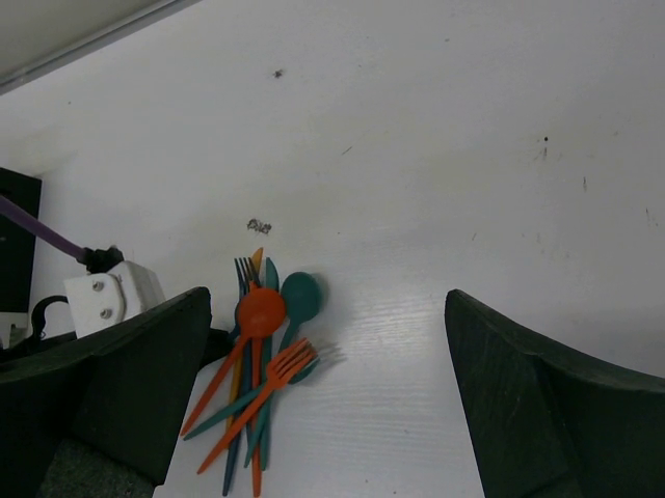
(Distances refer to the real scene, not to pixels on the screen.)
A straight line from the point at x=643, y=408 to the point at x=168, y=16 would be 64 cm long.
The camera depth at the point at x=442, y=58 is 36 cm.
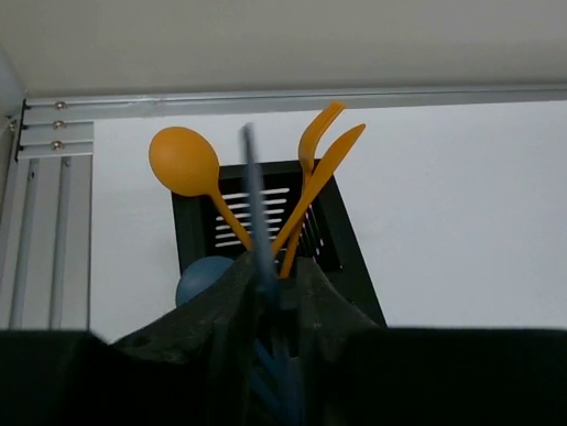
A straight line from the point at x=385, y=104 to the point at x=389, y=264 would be 24 cm long.
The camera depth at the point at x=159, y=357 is 6 cm.
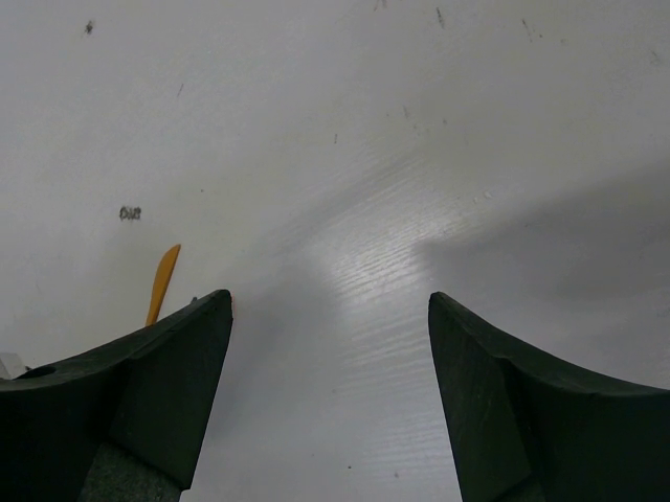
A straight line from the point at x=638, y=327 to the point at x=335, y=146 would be 18 cm long.
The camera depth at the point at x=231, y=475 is 32 cm.
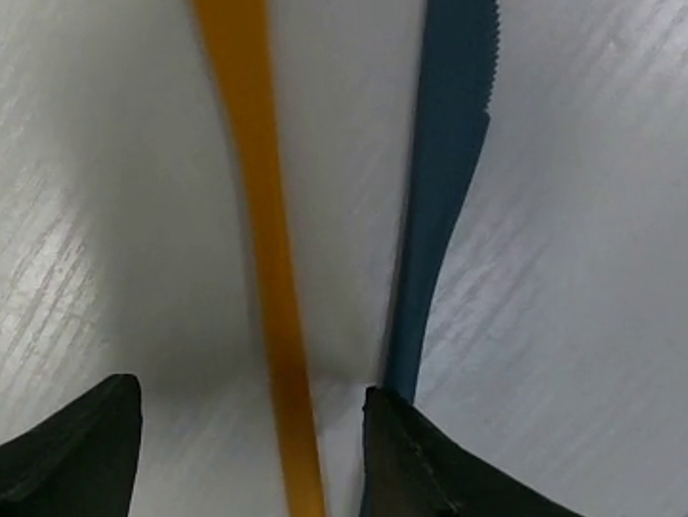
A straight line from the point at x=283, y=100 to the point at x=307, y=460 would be 8 cm long.
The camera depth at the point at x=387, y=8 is 13 cm.
